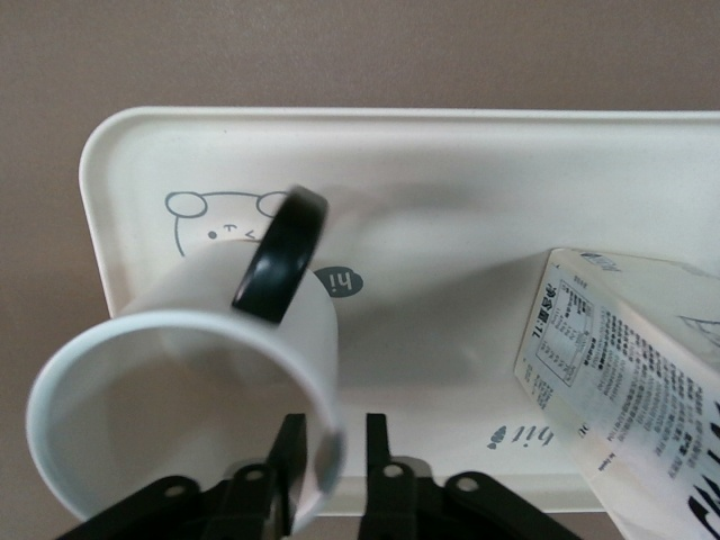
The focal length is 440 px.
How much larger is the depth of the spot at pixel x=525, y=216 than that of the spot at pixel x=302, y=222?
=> 7.9 cm
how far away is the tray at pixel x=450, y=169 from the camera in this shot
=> 19.2 cm
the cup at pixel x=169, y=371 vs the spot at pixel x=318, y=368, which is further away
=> The cup at pixel x=169, y=371
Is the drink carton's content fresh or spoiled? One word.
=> Unknown
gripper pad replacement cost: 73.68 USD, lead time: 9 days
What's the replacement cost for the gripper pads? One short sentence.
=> The gripper pads cost 73.68 USD to replace.
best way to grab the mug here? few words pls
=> By the handle or rim, gently
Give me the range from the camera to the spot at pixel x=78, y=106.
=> 18.2 cm
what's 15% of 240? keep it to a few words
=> It's 36
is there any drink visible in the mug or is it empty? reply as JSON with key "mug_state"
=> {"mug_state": "empty"}
